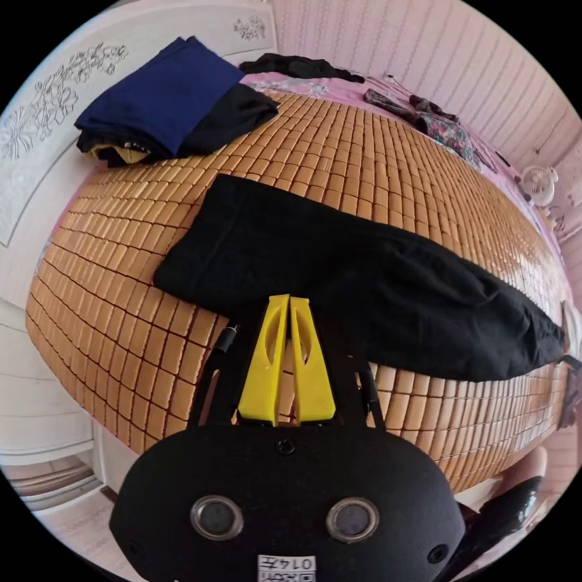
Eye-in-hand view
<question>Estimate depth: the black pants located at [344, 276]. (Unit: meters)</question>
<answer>0.19 m</answer>
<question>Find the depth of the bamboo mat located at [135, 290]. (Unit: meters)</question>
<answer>0.18 m</answer>
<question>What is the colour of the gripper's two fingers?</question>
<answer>Yellow.</answer>
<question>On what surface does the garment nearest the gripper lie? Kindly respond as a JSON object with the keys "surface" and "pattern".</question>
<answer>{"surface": "tiled mat resembling bamboo", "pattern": "grid of small rectangular pieces"}</answer>
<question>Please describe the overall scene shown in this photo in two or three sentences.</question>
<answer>A gripper is positioned over a bed on which a dark garment is laid out, with a stack of folded clothing beyond it. Further items of clothing lie towards the far side of the bed, and a small fan stands at the right. The walls behind have a striped pattern.</answer>
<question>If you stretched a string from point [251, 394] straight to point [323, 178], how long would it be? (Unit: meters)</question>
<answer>0.28 m</answer>
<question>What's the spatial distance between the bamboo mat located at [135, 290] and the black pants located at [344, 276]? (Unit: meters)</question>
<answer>0.24 m</answer>
